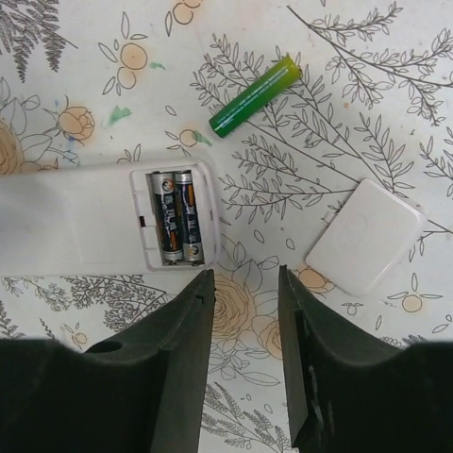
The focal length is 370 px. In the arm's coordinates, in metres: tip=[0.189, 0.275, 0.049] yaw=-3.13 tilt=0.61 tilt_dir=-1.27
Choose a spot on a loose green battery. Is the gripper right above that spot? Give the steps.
Loose green battery: pixel (254, 93)
Spot straight below the gripper: (261, 249)
Offset right in the picture ~ -0.002 m
Offset up in the picture ~ 0.071 m
Picture right, in the arm's axes = (cos(yaw), sin(yaw)) = (cos(-3.13), sin(-3.13)) = (-1.000, -0.012)
Picture up, in the arm's axes = (-sin(yaw), cos(yaw)) = (0.012, -1.000)
Move = offset right * picture right + offset up * picture up = -0.002 * (-1.000, -0.012) + 0.071 * (0.012, -1.000) = (0.003, -0.071) m
Goal = tip + move = (0.189, 0.275) + (0.003, -0.071) = (0.192, 0.204) m
Distance to move = sqrt(0.003**2 + (-0.071)**2) = 0.071 m
Lined up (within 0.02 m)? 0.071 >= 0.02, so no
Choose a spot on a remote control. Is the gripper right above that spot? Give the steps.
Remote control: pixel (51, 226)
Spot straight below the gripper: (261, 249)
Offset right in the picture ~ -0.101 m
Offset up in the picture ~ 0.011 m
Picture right, in the arm's axes = (cos(yaw), sin(yaw)) = (cos(-3.13), sin(-3.13)) = (-1.000, -0.012)
Picture up, in the arm's axes = (-sin(yaw), cos(yaw)) = (0.012, -1.000)
Move = offset right * picture right + offset up * picture up = -0.101 * (-1.000, -0.012) + 0.011 * (0.012, -1.000) = (0.101, -0.010) m
Goal = tip + move = (0.189, 0.275) + (0.101, -0.010) = (0.290, 0.265) m
Distance to move = sqrt(0.101**2 + (-0.010)**2) = 0.101 m
Lined up (within 0.02 m)? 0.101 >= 0.02, so no
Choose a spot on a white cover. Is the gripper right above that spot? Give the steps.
White cover: pixel (364, 236)
Spot straight below the gripper: (261, 249)
Offset right in the picture ~ 0.048 m
Offset up in the picture ~ 0.010 m
Picture right, in the arm's axes = (cos(yaw), sin(yaw)) = (cos(-3.13), sin(-3.13)) = (-1.000, -0.012)
Picture up, in the arm's axes = (-sin(yaw), cos(yaw)) = (0.012, -1.000)
Move = offset right * picture right + offset up * picture up = 0.048 * (-1.000, -0.012) + 0.010 * (0.012, -1.000) = (-0.048, -0.011) m
Goal = tip + move = (0.189, 0.275) + (-0.048, -0.011) = (0.141, 0.264) m
Distance to move = sqrt((-0.048)**2 + (-0.011)**2) = 0.049 m
Lined up (within 0.02 m)? 0.049 >= 0.02, so no
